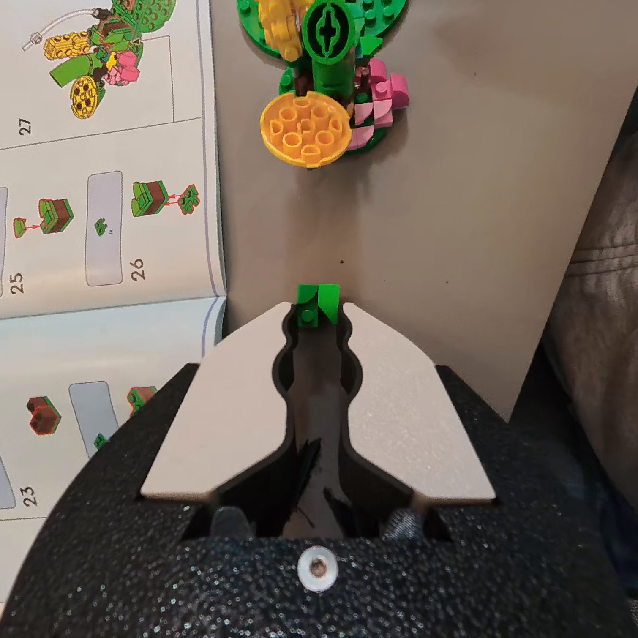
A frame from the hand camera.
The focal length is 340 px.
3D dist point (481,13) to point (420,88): 1.7 inches
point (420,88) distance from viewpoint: 6.2 inches
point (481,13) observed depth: 6.3 inches
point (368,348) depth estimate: 4.0 inches
